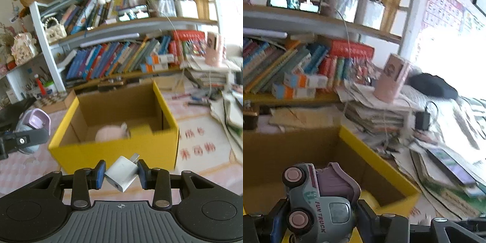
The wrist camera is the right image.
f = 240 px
Point <444, 12> is further than point <306, 0> by how much?
85.3 cm
Tell me the distance between the camera and point <284, 79>.
75.2 cm
Which lies at the greater depth: point <406, 61> or point <382, 204>?
point <406, 61>
Point <331, 235> is it farther from camera than point <396, 113>?
no
Estimate the distance that separates point <306, 0> and point <331, 235>.
68.9 cm
